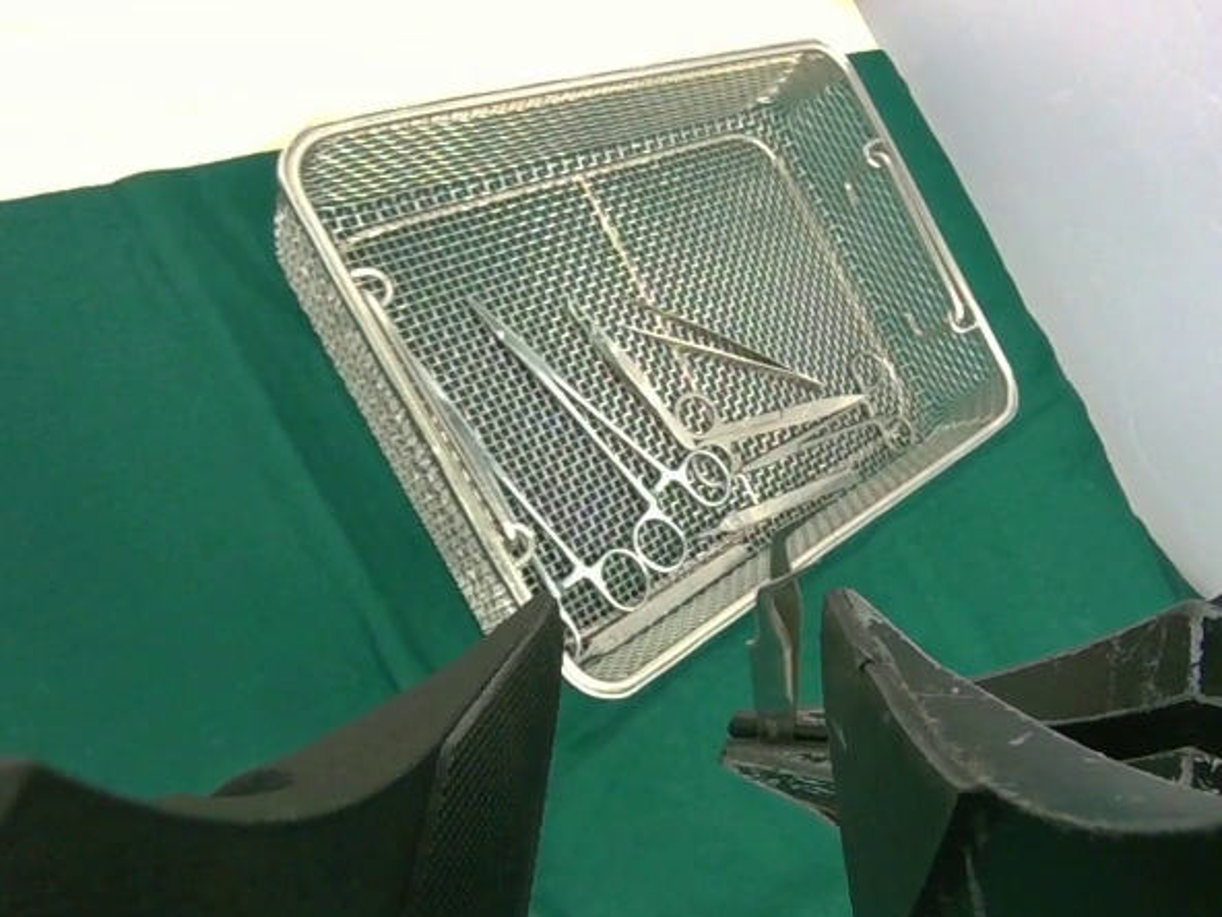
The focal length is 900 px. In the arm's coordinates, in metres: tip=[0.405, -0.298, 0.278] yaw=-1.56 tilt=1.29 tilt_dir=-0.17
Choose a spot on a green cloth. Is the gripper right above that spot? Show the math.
Green cloth: pixel (126, 587)
Where the gripper would land: (356, 741)
Offset right in the picture ≈ -0.088 m
Offset up in the picture ≈ 0.049 m
Picture right, in the arm's axes = (cos(yaw), sin(yaw)) = (cos(-1.56), sin(-1.56)) = (0.011, -1.000)
Picture up, in the arm's axes = (-sin(yaw), cos(yaw)) = (1.000, 0.011)
Move = offset right × picture right + offset up × picture up = -0.088 × (0.011, -1.000) + 0.049 × (1.000, 0.011) = (0.048, 0.089) m
Target = tip + move = (0.405, -0.298) + (0.048, 0.089) = (0.453, -0.209) m
Length of the move = √(0.048² + 0.089²) = 0.101 m
Lined up (within 0.02 m)? 0.101 ≥ 0.02, so no
